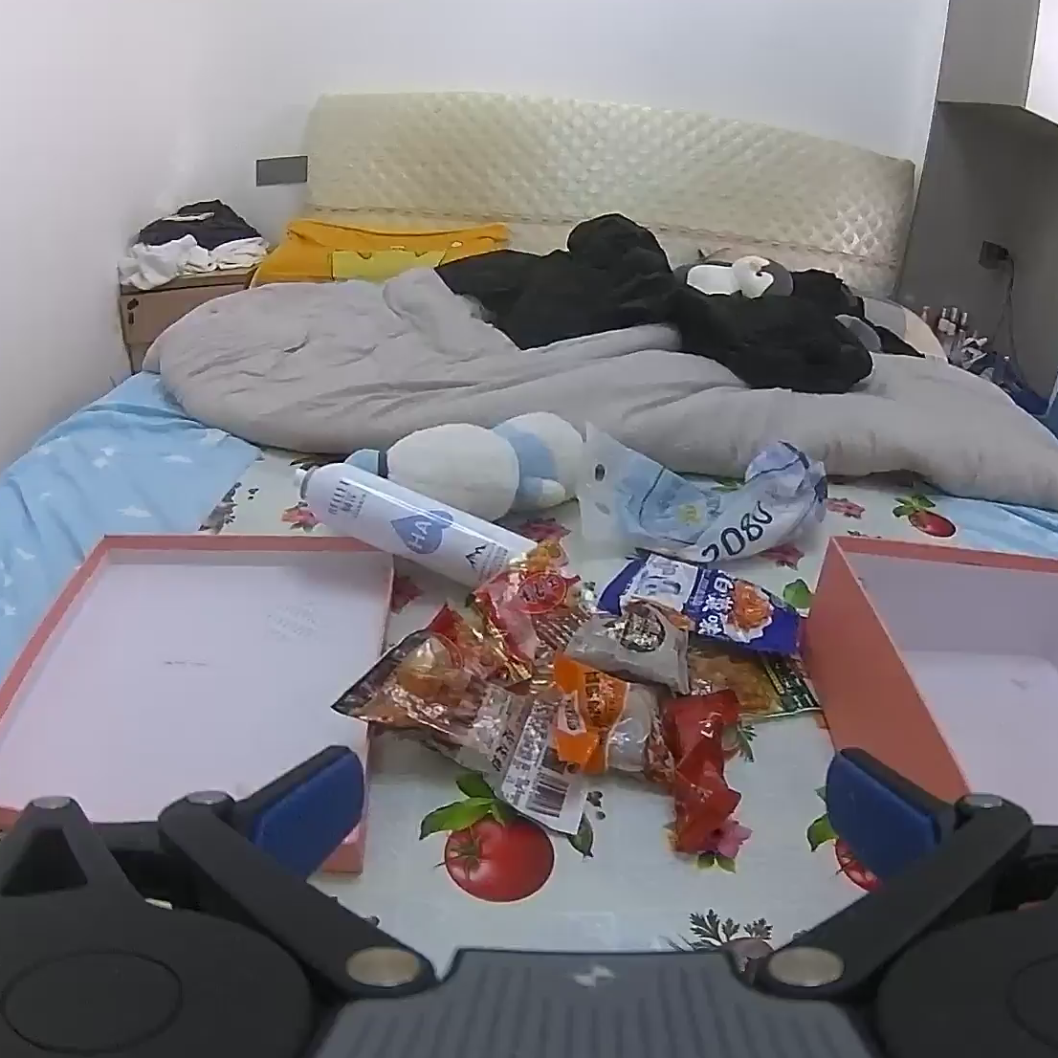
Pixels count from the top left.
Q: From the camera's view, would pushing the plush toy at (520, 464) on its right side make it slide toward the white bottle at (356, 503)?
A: yes
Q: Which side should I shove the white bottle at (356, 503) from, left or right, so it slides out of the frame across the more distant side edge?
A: left
